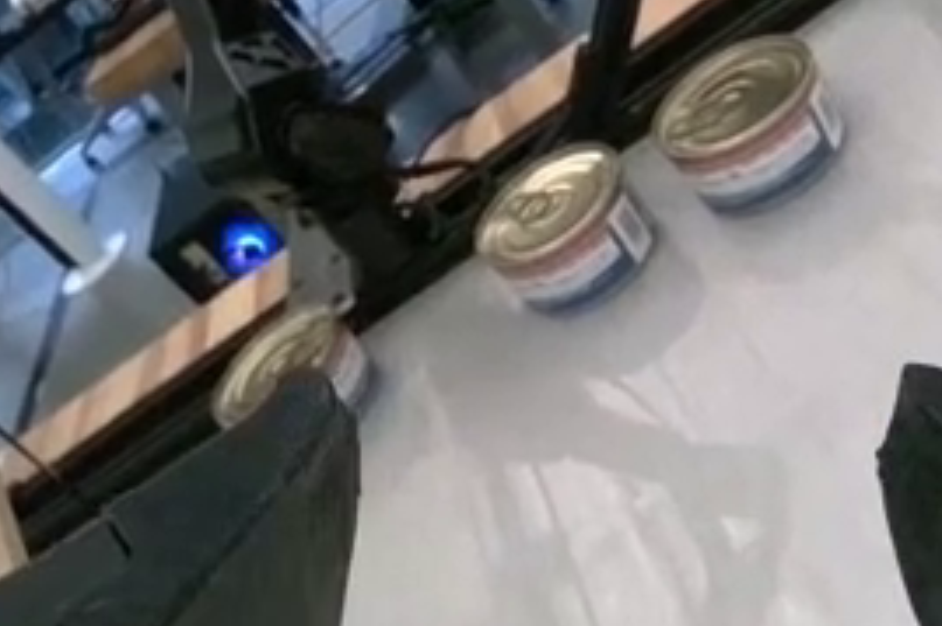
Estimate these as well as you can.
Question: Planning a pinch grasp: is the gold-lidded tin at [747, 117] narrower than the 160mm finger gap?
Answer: Yep.

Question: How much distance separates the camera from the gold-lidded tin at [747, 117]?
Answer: 529mm.

